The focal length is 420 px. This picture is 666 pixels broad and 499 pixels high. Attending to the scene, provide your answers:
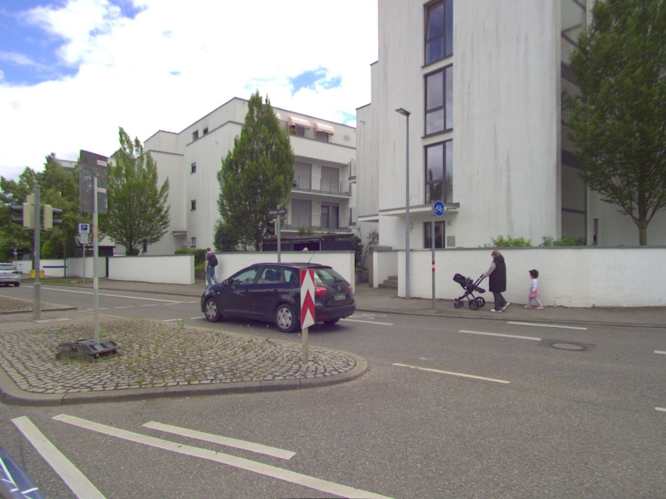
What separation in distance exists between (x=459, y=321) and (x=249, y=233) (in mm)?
13799

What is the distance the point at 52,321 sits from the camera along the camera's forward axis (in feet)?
33.4

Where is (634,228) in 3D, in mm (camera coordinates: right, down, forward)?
(10570, -717, 14746)

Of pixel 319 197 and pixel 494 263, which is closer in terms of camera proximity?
pixel 494 263

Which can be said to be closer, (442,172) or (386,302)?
(386,302)

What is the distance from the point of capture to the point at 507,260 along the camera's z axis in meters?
10.8

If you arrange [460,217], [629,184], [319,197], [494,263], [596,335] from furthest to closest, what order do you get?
[319,197], [460,217], [629,184], [494,263], [596,335]

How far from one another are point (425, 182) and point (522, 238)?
482cm

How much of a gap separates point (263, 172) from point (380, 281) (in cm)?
1392

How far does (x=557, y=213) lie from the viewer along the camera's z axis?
519 inches

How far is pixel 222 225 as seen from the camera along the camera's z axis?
24.8m

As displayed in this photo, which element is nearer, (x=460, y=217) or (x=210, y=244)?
(x=460, y=217)

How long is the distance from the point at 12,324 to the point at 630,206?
19.1 metres

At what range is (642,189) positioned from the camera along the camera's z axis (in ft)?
45.1

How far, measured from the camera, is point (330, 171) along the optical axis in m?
34.3

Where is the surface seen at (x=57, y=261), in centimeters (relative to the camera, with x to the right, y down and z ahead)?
(-2869, 125, 4268)

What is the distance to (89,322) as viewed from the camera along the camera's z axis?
9833 millimetres

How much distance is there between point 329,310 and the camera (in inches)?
304

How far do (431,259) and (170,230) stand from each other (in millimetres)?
28380

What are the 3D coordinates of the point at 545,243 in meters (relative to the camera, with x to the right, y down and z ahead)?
(6.14, -0.19, 12.14)

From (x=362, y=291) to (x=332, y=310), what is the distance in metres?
0.68

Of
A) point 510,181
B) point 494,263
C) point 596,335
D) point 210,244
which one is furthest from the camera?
point 210,244

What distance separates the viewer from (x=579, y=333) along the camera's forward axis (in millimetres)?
8279
